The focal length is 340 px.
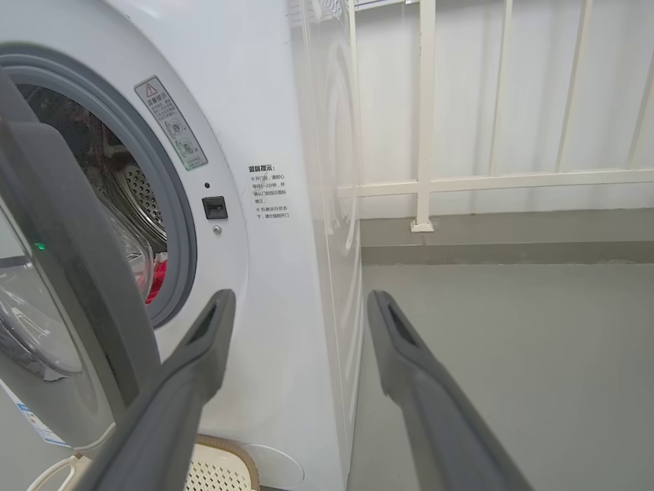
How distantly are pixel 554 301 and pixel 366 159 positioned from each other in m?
0.747

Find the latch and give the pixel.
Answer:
(214, 206)

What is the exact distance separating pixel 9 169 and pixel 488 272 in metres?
1.190

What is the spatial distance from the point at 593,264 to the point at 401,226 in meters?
0.602

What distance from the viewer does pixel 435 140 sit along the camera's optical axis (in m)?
1.260

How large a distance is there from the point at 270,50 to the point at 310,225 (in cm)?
13.6

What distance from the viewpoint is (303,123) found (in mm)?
274

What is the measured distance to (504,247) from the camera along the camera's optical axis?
1.133 meters

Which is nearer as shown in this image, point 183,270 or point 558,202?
point 183,270

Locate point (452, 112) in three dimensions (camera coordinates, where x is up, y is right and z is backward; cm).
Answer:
(45.0, 42.0, -121.9)

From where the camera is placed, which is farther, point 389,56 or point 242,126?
point 389,56

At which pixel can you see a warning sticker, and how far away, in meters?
(172, 122), 0.298 meters

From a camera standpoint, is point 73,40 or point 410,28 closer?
point 73,40

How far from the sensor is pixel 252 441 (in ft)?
1.456

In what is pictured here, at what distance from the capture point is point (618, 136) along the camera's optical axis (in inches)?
45.21

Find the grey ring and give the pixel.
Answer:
[182, 224]

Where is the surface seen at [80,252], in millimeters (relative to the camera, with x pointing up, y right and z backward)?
(-3, -126, -157)

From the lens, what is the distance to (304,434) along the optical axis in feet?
1.372

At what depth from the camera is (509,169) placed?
1.252 m

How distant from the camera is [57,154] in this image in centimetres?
16.2
